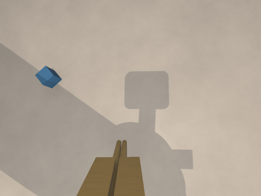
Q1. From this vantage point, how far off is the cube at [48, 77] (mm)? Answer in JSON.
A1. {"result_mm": 183}

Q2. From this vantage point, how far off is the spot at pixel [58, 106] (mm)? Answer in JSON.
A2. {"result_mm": 195}

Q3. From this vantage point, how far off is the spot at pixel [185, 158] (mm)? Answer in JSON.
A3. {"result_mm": 165}

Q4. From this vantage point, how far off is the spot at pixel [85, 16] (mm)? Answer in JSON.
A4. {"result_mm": 216}

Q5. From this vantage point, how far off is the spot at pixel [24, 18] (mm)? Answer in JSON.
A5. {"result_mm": 229}

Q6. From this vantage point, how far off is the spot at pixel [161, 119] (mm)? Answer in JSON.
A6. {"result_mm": 176}

